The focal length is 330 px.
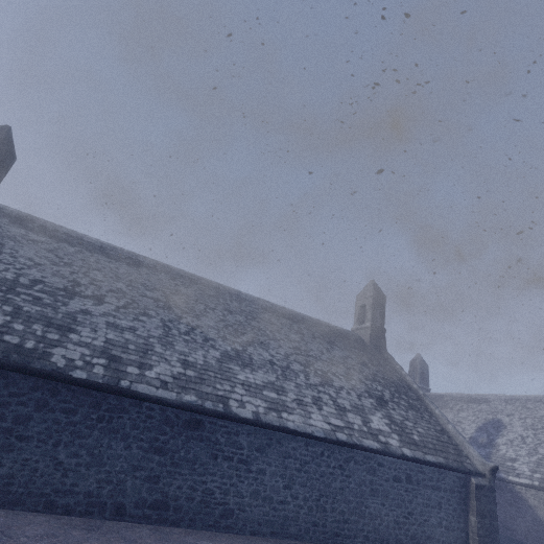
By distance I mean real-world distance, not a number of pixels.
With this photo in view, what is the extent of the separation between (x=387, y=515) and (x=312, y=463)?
3442mm

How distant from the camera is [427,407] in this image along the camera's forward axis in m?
16.9

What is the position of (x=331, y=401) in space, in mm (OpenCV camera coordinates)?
(2310, 5081, 13308)

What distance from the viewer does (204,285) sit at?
1744 centimetres

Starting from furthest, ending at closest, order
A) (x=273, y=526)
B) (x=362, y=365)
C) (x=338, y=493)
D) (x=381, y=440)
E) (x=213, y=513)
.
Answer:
(x=362, y=365) > (x=381, y=440) > (x=338, y=493) > (x=273, y=526) > (x=213, y=513)

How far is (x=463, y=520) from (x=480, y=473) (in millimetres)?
1942

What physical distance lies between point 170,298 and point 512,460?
77.6 ft

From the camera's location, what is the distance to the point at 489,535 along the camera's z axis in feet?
42.6

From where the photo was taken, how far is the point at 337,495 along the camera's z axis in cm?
1107

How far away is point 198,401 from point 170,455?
1516mm

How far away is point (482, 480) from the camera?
13.8 metres

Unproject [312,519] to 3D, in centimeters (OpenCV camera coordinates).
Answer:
(123, 757, 1048)

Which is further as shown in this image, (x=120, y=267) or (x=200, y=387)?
(x=120, y=267)

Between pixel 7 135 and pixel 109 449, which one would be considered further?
pixel 7 135

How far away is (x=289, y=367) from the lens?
1405 centimetres

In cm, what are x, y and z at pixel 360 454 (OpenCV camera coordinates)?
(307, 636, 1189)

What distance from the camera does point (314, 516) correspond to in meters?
10.5

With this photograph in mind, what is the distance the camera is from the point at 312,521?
34.3 ft

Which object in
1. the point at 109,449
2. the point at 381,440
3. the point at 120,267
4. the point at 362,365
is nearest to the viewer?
the point at 109,449

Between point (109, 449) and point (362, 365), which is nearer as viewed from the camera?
point (109, 449)

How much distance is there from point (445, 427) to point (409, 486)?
4614mm

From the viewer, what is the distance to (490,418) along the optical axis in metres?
26.9

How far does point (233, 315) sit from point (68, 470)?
8725mm
